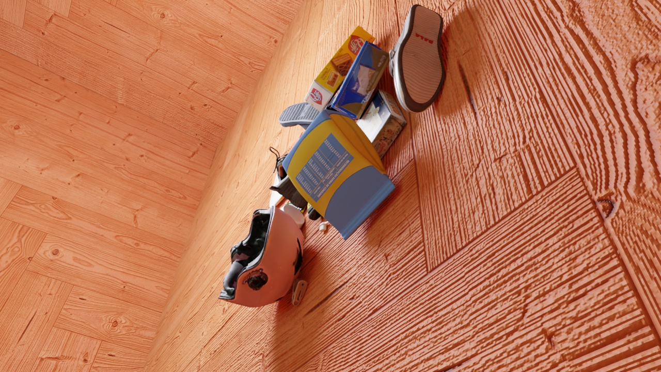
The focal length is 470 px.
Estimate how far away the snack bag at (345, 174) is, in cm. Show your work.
Edges: (304, 132), (377, 206)
Actual size parallel to the image plane ≈ 20.3 cm
Size in the image = √((377 − 304)² + (206 − 132)²) = 104 px
Depth = focal length × actual size ÷ size in the image = 470 × 20.3 ÷ 104 = 91.7 cm
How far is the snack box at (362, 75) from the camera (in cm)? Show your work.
Edges: (379, 48), (342, 113)
Actual size parallel to the image plane ≈ 17.6 cm
Size in the image = √((379 − 342)² + (113 − 48)²) = 75 px
Depth = focal length × actual size ÷ size in the image = 470 × 17.6 ÷ 75 = 110.3 cm
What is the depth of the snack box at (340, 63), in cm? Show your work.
Edges: (365, 30), (311, 104)
Actual size parallel to the image plane ≈ 24.7 cm
Size in the image = √((365 − 311)² + (104 − 30)²) = 92 px
Depth = focal length × actual size ÷ size in the image = 470 × 24.7 ÷ 92 = 126.2 cm
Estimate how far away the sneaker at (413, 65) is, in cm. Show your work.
Edges: (417, 4), (417, 112)
Actual size parallel to the image plane ≈ 21.3 cm
Size in the image = 112 − 4 = 108 px
Depth = focal length × actual size ÷ size in the image = 470 × 21.3 ÷ 108 = 92.7 cm
